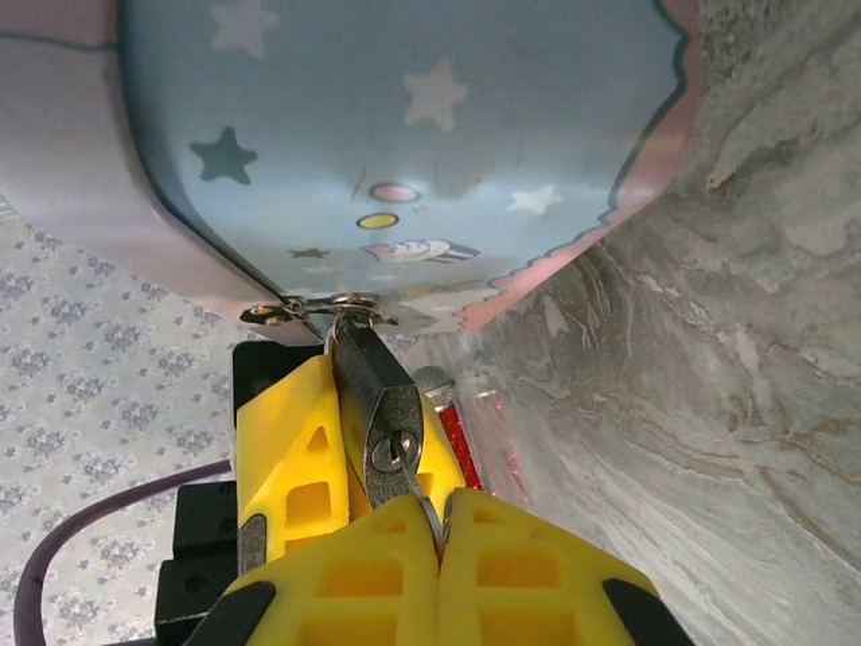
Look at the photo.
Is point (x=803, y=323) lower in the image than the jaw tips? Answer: No
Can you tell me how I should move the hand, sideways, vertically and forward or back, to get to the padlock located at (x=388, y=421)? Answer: Left 10 millimetres / up 6 millimetres / forward 22 millimetres
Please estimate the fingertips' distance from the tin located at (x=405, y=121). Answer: 68 millimetres
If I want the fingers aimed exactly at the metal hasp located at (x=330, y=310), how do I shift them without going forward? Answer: Left 24 millimetres / up 23 millimetres
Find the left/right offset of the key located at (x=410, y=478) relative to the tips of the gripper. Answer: Left 6 millimetres
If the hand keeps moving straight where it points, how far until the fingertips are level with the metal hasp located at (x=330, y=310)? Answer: 41 millimetres
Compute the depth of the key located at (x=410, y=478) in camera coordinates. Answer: 117 millimetres
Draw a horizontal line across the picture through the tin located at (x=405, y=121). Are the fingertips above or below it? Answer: Below
